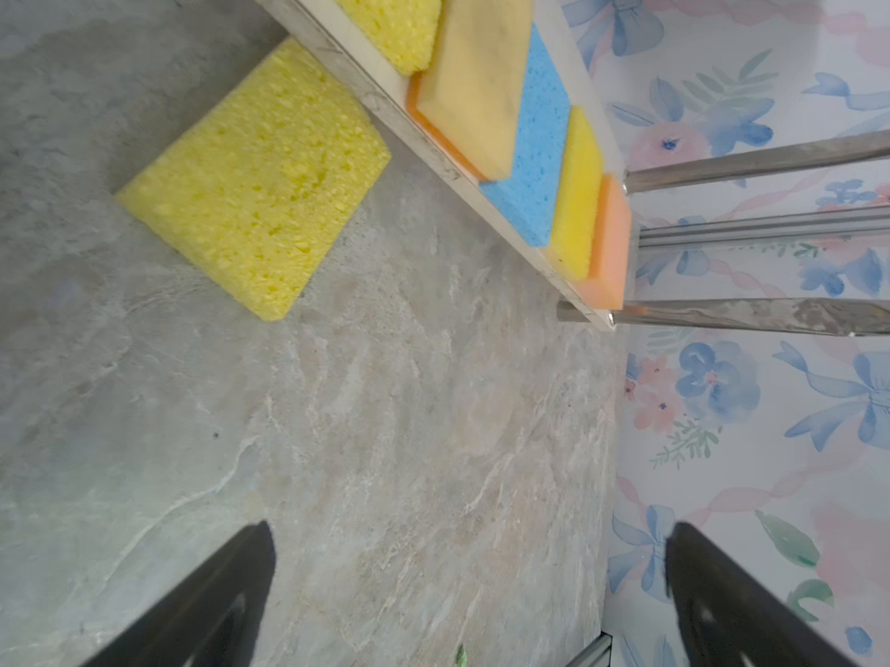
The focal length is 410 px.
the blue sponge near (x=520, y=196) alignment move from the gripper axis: Right: 3.6 cm / up: 3.2 cm
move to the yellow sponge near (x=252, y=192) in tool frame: Left: 9.6 cm / up: 4.9 cm / forward: 12.8 cm
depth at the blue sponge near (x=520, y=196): 26.0 cm
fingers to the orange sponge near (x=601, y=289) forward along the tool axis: 27.5 cm
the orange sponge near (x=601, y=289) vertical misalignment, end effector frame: Down: 6.2 cm
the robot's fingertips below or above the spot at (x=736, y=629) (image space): Above
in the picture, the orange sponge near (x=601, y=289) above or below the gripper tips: Above
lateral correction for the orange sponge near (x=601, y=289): Right
